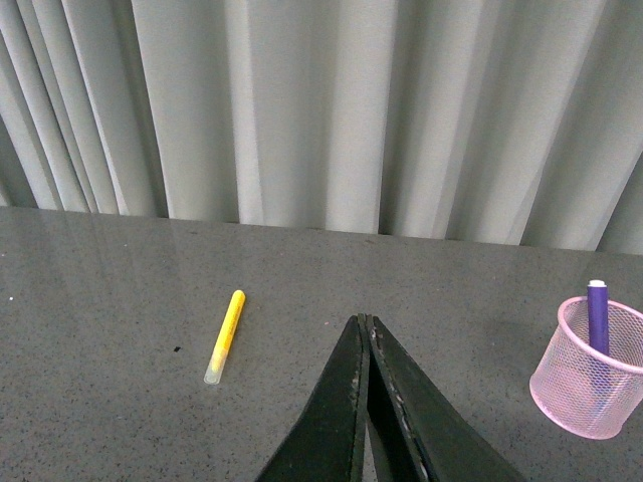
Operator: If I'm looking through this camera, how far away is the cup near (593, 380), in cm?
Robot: I'd estimate 32.8cm.
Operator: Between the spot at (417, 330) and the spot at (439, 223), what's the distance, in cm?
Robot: Looks like 24.1cm.
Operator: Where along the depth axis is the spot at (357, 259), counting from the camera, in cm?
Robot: It's about 59.8cm away.
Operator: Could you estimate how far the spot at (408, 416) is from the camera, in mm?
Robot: Around 66mm.
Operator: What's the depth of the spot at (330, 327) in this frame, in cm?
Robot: Close to 46.4cm.
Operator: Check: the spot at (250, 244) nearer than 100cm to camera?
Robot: Yep
